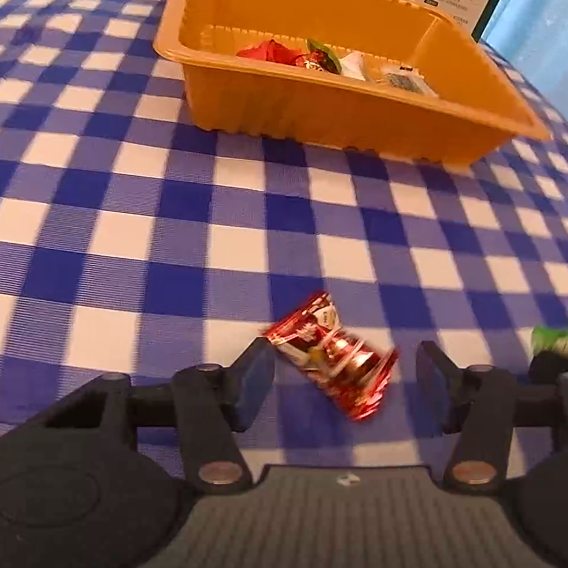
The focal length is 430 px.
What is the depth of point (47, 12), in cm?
28.4
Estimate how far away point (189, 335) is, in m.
0.165
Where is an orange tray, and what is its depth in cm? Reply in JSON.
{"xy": [225, 4], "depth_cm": 33.5}
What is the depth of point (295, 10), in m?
0.359
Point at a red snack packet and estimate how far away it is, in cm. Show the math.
Location: (354, 372)
Edges: (295, 310), (383, 394)
Size in the image = √((383 - 295)² + (394 - 310)²) = 122 px
Real size ≈ 5.0 cm
Depth = focal length × real size / size in the image = 430 × 5.0 / 122 = 17.6 cm
